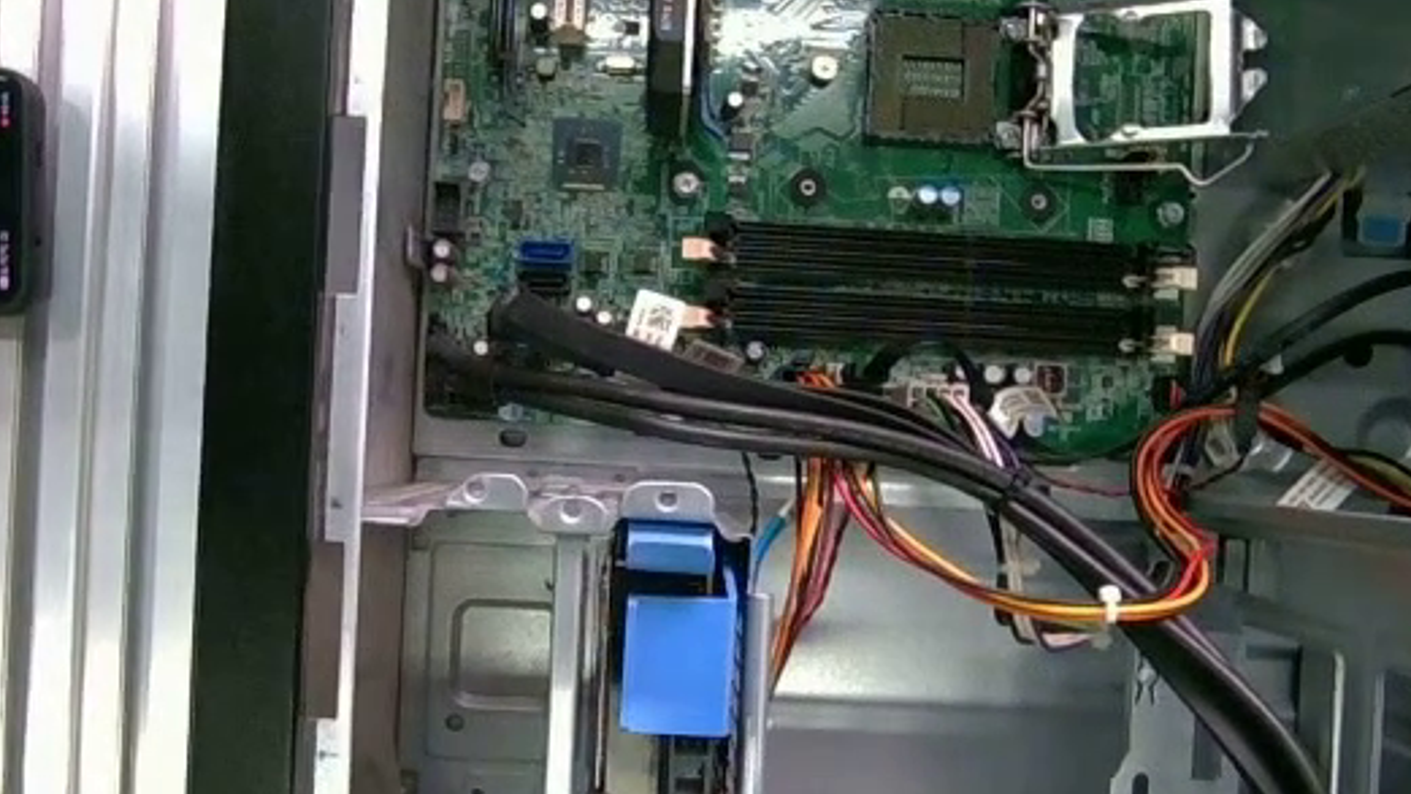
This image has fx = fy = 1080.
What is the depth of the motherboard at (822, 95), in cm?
33.2
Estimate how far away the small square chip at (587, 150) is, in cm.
35.0
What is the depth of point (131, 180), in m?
0.36
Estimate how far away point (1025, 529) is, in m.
0.28
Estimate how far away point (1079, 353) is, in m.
0.34
